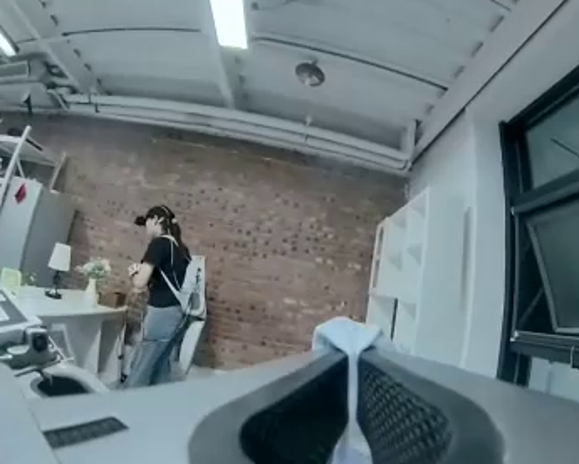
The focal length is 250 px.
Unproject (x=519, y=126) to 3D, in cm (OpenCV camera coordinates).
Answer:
(163.4, -79.0, 128.3)

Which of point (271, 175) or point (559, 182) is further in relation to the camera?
point (271, 175)

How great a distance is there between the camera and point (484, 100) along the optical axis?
1.28 metres

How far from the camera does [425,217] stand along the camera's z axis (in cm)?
128.5

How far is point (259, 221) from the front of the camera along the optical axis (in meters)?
2.47

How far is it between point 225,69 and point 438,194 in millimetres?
1894

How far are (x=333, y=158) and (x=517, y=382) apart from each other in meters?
2.48

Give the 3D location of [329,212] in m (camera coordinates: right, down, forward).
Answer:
(0.387, -0.190, 2.466)

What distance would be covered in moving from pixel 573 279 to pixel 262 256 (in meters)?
2.37

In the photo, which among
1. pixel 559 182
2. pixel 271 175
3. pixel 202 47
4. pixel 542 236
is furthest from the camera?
pixel 271 175

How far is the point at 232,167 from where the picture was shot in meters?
2.58

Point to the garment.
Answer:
[346,343]

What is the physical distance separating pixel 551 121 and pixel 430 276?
1382 millimetres

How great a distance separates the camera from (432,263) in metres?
1.21

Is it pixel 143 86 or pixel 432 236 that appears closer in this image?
pixel 432 236

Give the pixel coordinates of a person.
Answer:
[160,293]

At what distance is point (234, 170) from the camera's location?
2579mm

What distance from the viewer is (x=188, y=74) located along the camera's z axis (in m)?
2.32

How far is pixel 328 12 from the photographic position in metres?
1.36
